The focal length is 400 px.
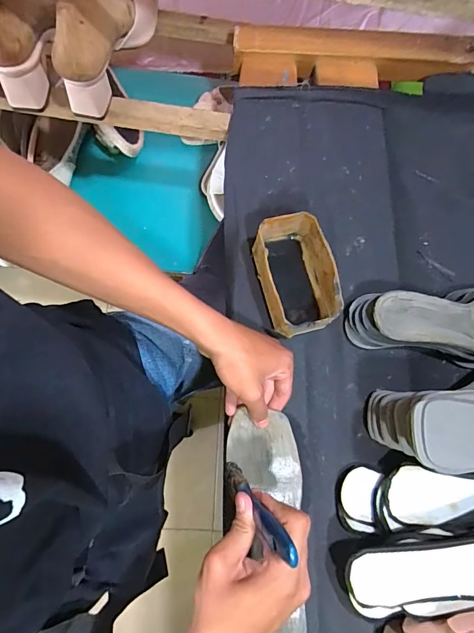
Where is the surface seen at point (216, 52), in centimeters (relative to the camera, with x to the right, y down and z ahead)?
(-4.5, -59.5, 90.3)

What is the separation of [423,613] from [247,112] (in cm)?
61.6

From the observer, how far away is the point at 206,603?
0.972 feet

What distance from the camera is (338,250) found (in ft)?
1.659

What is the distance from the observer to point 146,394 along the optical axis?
0.482 m

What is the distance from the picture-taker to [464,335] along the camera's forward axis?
0.451m

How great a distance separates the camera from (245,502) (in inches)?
13.55

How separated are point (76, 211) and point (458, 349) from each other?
1.421 ft

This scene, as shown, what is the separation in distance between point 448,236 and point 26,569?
1.902 feet

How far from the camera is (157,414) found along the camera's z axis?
0.484 meters

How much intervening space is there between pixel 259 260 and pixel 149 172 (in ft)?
1.489

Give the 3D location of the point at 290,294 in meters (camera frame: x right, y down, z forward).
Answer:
(0.066, -0.027, 0.495)

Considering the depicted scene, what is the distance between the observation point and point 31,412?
0.286m

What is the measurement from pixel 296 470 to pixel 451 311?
252mm

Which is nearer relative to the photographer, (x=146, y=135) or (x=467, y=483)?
(x=467, y=483)

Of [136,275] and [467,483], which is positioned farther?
[467,483]

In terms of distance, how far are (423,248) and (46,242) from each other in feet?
1.509

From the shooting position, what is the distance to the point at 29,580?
0.911ft

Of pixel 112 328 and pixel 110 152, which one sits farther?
pixel 110 152

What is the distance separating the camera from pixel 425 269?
52.8cm

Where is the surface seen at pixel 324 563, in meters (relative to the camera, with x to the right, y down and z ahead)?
(0.096, 0.271, 0.430)

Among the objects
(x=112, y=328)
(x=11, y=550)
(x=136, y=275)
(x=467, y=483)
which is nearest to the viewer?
(x=11, y=550)

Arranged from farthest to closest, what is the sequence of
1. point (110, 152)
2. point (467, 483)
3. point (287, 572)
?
point (110, 152) > point (467, 483) > point (287, 572)
